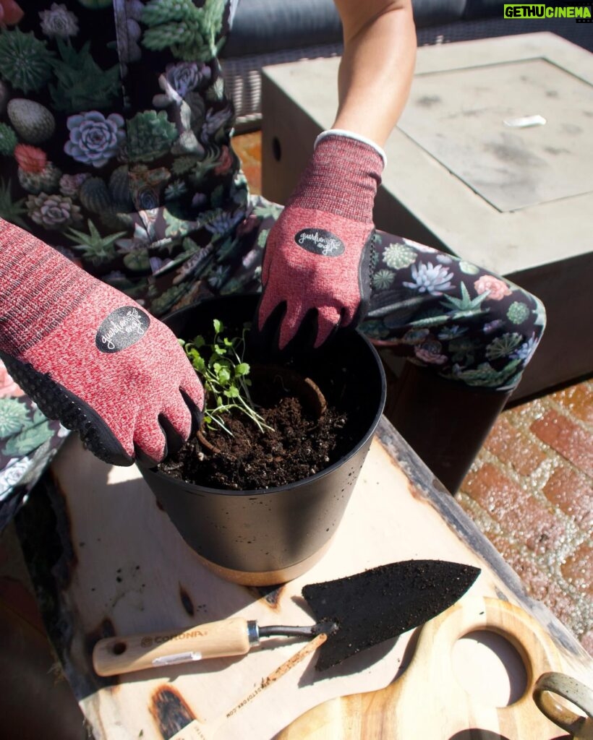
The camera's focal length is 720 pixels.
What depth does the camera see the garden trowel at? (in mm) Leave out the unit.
574
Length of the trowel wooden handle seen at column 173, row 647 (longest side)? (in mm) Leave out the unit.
127
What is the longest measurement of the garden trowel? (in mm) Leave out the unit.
309
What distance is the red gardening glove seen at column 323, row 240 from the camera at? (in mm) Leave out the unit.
588
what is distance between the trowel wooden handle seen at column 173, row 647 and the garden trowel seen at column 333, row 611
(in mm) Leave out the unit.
128
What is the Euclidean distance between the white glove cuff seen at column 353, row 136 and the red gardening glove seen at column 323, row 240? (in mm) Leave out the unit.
145
